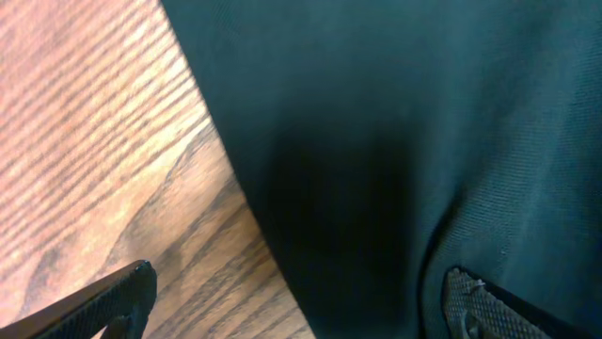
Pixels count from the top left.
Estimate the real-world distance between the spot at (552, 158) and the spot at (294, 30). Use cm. 9.3 cm
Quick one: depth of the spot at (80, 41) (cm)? 11.2 cm
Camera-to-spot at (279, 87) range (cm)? 10.4 cm
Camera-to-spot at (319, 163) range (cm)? 10.5 cm
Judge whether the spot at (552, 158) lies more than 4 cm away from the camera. yes
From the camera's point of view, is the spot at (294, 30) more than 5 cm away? yes
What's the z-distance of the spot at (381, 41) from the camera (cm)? 9.8 cm
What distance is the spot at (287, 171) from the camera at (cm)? 10.7 cm
